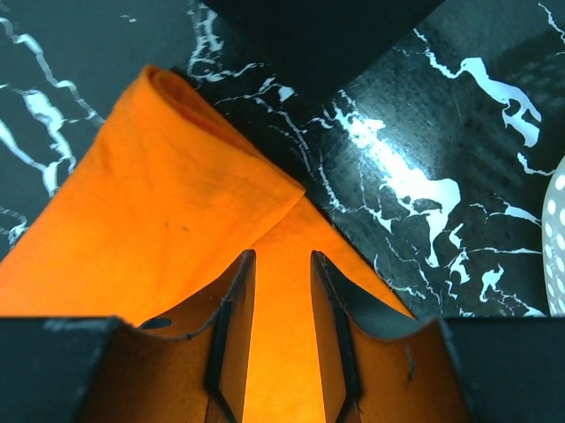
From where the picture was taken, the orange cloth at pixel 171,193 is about 6.6 in away.
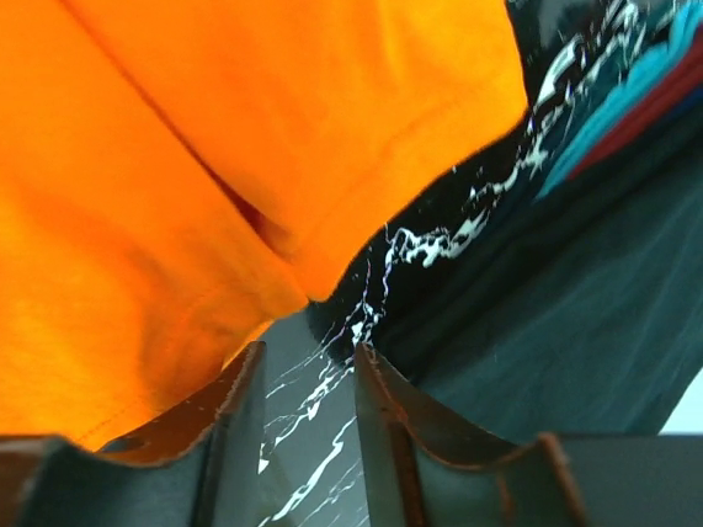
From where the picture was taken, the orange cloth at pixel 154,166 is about 4.4 in away.
